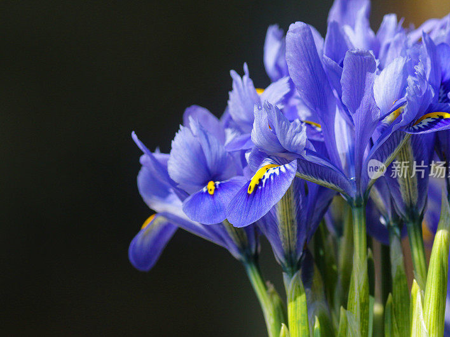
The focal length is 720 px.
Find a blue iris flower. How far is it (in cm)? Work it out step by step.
Position in the image: (189, 192)
Edge pixels: (150, 268), (200, 107)
Size in the image = √((200 - 150)² + (268 - 107)²) = 169 px
Physical size ≈ 5.9 cm
Distance from the camera = focal length · physical size / size in the image = 720 · 5.9 / 169 = 25.1 cm
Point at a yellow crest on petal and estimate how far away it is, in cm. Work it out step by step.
Position in the image: (259, 176)
Edge pixels: (247, 193), (271, 164)
Size in the image = √((271 - 247)² + (193 - 164)²) = 38 px
Physical size ≈ 1.1 cm
Distance from the camera = focal length · physical size / size in the image = 720 · 1.1 / 38 = 20.8 cm
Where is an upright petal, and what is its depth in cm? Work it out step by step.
Position in the image: (311, 80)
Edge pixels: (293, 23), (338, 163)
Size in the image = √((338 - 293)² + (163 - 23)²) = 147 px
Physical size ≈ 4.6 cm
Distance from the camera = focal length · physical size / size in the image = 720 · 4.6 / 147 = 22.5 cm
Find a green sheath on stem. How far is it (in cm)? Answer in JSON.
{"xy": [438, 271], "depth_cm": 23.0}
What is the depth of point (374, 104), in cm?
21.9
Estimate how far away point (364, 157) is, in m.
0.232
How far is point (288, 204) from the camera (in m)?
0.236
